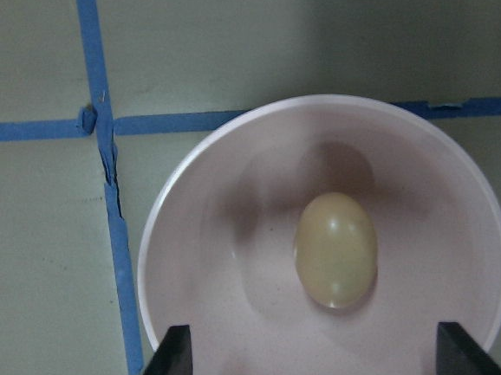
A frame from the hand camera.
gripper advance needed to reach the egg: 1.3 inches.
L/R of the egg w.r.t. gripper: Right.
